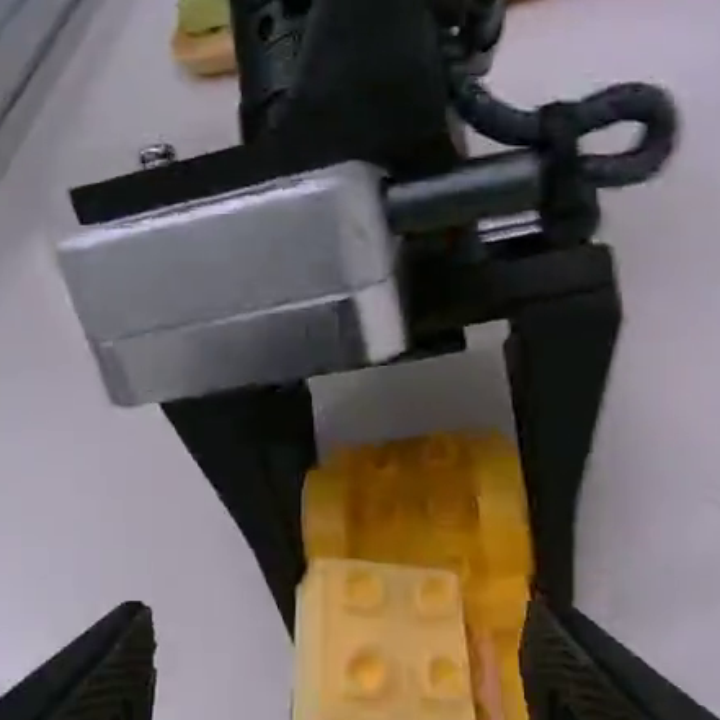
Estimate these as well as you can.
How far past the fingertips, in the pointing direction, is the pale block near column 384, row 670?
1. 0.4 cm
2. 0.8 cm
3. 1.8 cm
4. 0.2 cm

3. 1.8 cm

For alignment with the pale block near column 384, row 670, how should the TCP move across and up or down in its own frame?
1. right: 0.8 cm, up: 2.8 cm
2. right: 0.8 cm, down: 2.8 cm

2. right: 0.8 cm, down: 2.8 cm

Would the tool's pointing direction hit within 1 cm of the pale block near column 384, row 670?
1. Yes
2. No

2. No

